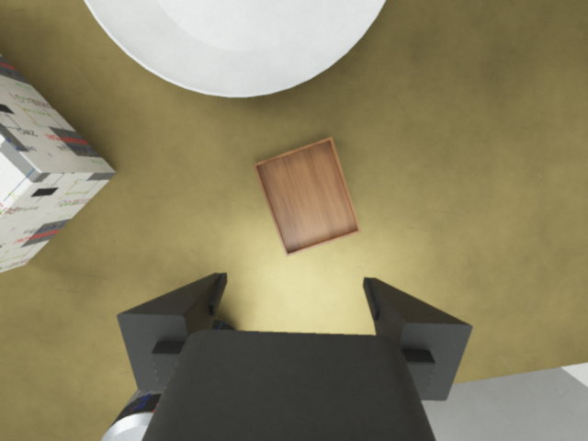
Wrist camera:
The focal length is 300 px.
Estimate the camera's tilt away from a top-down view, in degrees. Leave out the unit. 9
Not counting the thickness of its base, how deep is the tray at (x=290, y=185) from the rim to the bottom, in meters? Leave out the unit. 0.009
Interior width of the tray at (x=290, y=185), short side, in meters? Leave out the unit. 0.066
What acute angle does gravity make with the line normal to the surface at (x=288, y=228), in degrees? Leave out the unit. 0
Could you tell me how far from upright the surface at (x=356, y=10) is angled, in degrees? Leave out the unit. 56
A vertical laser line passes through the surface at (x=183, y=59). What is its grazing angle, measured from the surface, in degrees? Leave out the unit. 59
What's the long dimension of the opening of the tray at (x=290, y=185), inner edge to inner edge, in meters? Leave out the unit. 0.081
